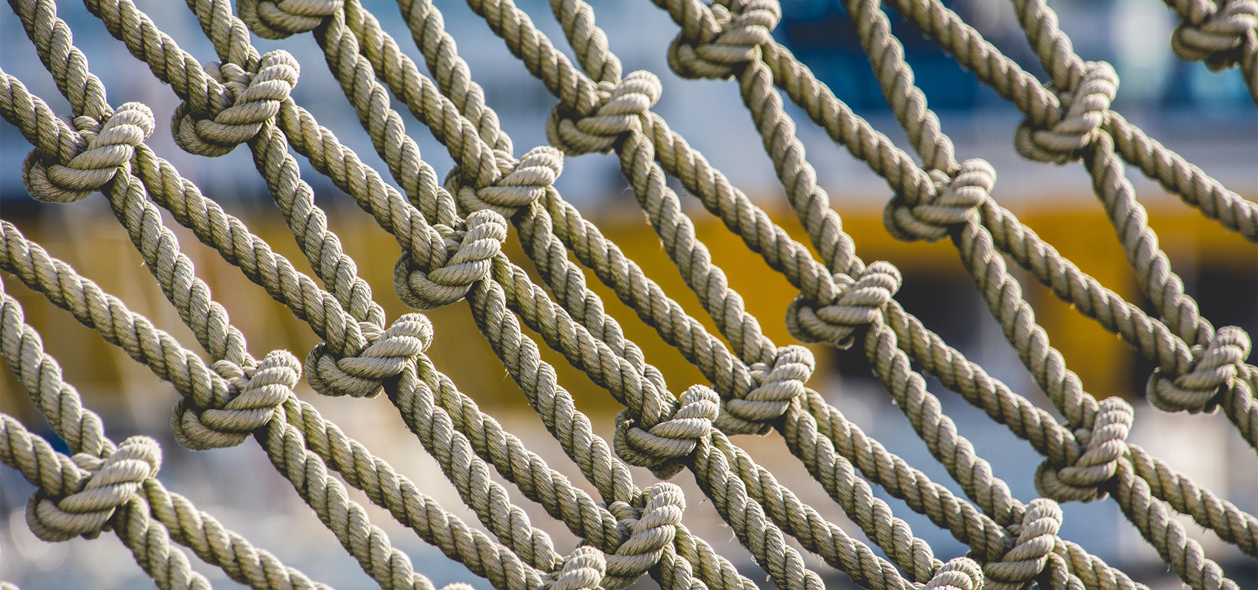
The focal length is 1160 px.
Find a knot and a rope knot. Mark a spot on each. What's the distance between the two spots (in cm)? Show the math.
Knot: at (92, 156), depth ≈ 57.6 cm
Rope knot: at (94, 492), depth ≈ 54.9 cm
Difference in the image plane ≈ 16.2 cm
Depth difference = 57.6 − 54.9 = 2.7 cm
Total distance = √(difference in the image plane² + depth difference²) = √(16.2² + 2.7²) = 16.4 cm
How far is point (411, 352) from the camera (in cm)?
59.8
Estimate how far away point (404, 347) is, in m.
0.595
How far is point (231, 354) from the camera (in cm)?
59.2
